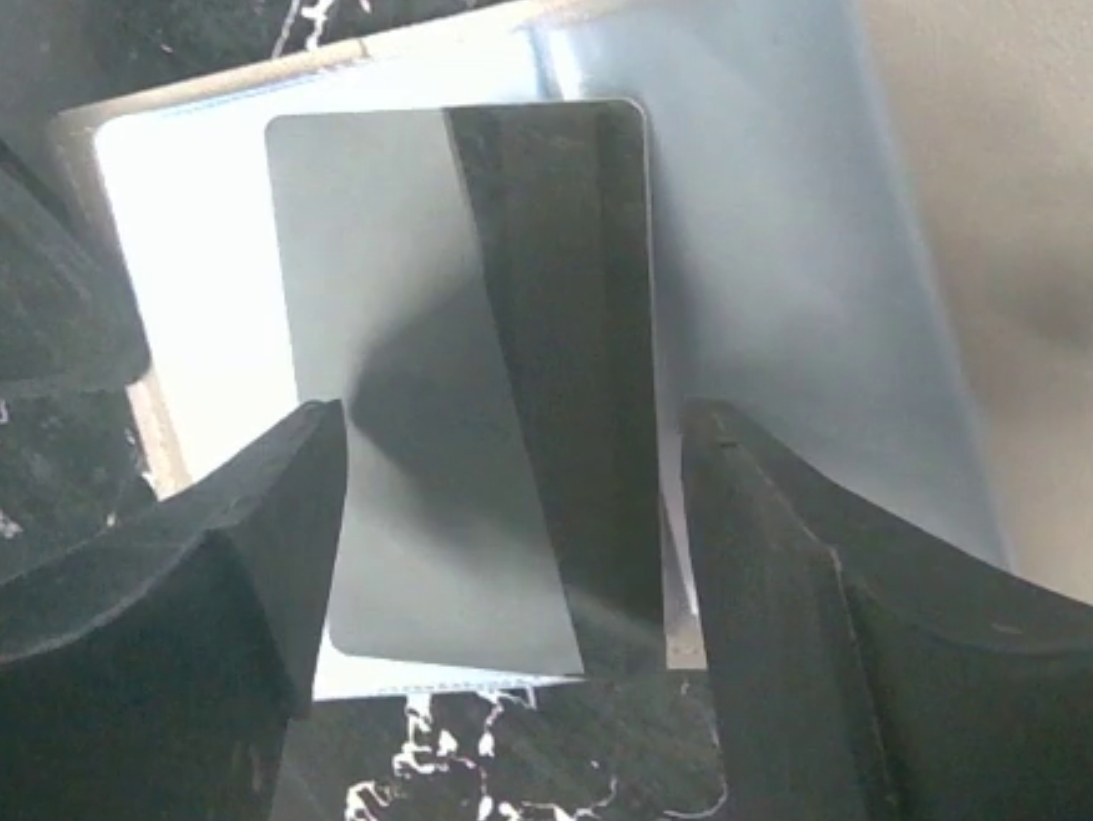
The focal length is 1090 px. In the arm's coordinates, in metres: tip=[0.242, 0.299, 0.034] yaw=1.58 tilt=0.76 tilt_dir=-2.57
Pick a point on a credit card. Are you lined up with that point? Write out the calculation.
Credit card: at (465, 350)
Going straight down, the gripper lands at: (526, 413)
Error right in the picture: about -0.009 m
Error up in the picture: about 0.008 m
Picture right, in the arm's axes = (cos(yaw), sin(yaw)) = (cos(1.58), sin(1.58)) = (-0.009, 1.000)
Picture up, in the arm's axes = (-sin(yaw), cos(yaw)) = (-1.000, -0.009)
Move = error right * picture right + error up * picture up = -0.009 * (-0.009, 1.000) + 0.008 * (-1.000, -0.009) = (-0.008, -0.009) m
New position = tip + move = (0.242, 0.299) + (-0.008, -0.009) = (0.234, 0.290) m
Distance to move = sqrt((-0.008)^2 + (-0.009)^2) = 0.012 m
Lined up (within 0.02 m)? 0.012 < 0.02, so yes
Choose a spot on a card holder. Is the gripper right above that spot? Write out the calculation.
Card holder: at (1014, 175)
Going straight down, the gripper lands at: (526, 413)
Error right in the picture: about 0.059 m
Error up in the picture: about 0.036 m
Picture right, in the arm's axes = (cos(yaw), sin(yaw)) = (cos(1.58), sin(1.58)) = (-0.009, 1.000)
Picture up, in the arm's axes = (-sin(yaw), cos(yaw)) = (-1.000, -0.009)
Move = error right * picture right + error up * picture up = 0.059 * (-0.009, 1.000) + 0.036 * (-1.000, -0.009) = (-0.037, 0.059) m
New position = tip + move = (0.242, 0.299) + (-0.037, 0.059) = (0.205, 0.358) m
Distance to move = sqrt((-0.037)^2 + 0.059^2) = 0.070 m
Lined up (within 0.02 m)? 0.070 >= 0.02, so no
